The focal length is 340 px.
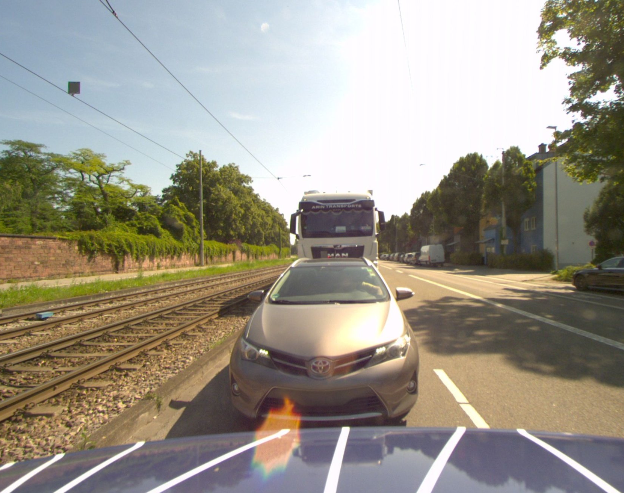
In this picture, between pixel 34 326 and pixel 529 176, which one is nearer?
pixel 34 326

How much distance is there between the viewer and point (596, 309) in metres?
8.73

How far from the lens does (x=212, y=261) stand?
3964 centimetres

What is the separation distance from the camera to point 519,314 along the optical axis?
7998 mm

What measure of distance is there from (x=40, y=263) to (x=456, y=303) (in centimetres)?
1871

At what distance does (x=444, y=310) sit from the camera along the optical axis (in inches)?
352

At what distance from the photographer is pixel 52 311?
10610mm

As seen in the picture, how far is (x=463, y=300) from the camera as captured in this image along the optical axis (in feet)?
34.8

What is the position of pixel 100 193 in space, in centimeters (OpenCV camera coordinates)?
(-2478, -626, 4399)

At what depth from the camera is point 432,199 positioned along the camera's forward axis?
50.9m

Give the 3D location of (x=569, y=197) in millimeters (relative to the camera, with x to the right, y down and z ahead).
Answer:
(23328, -4402, 28655)

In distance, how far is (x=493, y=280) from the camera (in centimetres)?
1903

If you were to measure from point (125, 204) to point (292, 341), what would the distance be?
44.0 m

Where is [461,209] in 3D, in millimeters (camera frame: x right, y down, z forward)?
(17545, -4283, 38156)

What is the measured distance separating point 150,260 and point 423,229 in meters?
46.6

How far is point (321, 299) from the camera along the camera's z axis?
5941 mm

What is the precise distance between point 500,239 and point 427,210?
101ft

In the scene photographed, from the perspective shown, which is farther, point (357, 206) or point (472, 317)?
point (357, 206)

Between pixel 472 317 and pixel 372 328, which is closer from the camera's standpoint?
pixel 372 328

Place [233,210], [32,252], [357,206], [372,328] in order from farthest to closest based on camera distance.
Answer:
[233,210]
[32,252]
[357,206]
[372,328]

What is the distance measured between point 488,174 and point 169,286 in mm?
28902

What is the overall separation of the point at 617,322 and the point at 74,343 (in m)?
11.1

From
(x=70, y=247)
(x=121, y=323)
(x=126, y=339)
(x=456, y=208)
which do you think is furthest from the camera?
(x=456, y=208)
